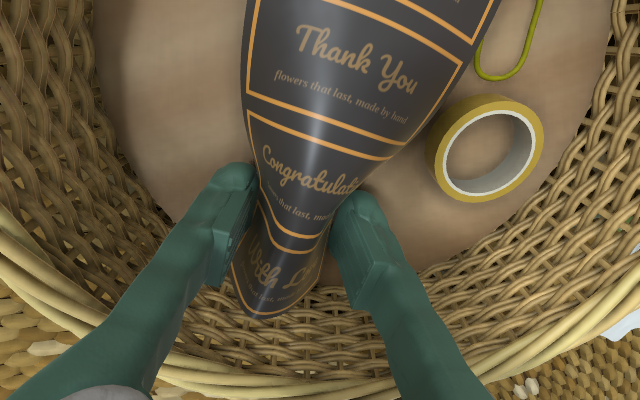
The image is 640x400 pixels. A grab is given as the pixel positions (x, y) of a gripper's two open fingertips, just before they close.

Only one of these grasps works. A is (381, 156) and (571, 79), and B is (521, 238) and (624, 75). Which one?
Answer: A

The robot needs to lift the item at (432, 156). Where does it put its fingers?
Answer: [[422, 203], [543, 78]]

